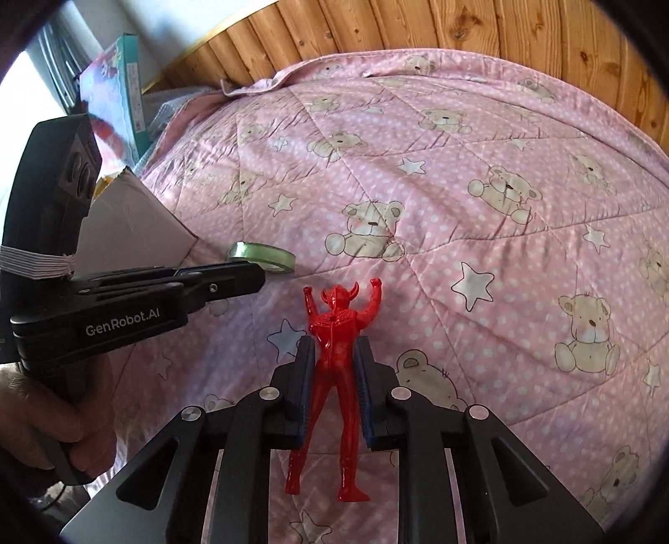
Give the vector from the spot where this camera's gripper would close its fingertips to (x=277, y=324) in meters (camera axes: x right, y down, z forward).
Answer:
(-0.039, -0.004, 0.047)

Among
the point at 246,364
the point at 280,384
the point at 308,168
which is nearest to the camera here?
the point at 280,384

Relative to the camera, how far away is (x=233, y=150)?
33.9 centimetres

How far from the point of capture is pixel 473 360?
0.123 m

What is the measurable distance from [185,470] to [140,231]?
23.5cm

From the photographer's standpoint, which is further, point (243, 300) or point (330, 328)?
point (243, 300)

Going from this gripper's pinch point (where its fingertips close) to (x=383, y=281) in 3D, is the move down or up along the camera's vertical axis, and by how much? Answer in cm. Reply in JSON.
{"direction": "up", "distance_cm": 3.4}

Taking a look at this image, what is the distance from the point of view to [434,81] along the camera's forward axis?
268 mm

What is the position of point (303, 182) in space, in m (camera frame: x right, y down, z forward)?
(-0.028, -0.094, 0.244)

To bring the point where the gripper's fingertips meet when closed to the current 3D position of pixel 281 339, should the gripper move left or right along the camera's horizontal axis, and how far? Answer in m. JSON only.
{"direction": "left", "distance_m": 0.035}

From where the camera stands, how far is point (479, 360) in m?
0.121

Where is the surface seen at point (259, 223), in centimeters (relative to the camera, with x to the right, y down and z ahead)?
(-6.9, -5.1, 23.5)

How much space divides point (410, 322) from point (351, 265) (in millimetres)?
58

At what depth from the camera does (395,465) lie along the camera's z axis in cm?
10.8

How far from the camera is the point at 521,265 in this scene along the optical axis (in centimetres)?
13.6

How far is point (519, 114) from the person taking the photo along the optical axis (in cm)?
20.5

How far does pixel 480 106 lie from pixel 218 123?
1.595 ft

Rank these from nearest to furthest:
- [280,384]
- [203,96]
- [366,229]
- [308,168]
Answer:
[280,384] < [366,229] < [308,168] < [203,96]

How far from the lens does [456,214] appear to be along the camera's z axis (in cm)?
17.1

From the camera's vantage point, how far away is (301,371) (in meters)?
0.092

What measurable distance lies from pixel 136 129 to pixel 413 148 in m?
0.792

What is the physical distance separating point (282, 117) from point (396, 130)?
19.1cm

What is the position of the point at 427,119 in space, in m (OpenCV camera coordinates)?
(0.112, -0.183, 0.242)

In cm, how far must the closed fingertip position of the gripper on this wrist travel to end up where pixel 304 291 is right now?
5.0

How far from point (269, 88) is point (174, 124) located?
0.273 m

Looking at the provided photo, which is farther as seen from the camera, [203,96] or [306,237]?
[203,96]

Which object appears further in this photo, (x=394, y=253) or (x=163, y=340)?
(x=163, y=340)
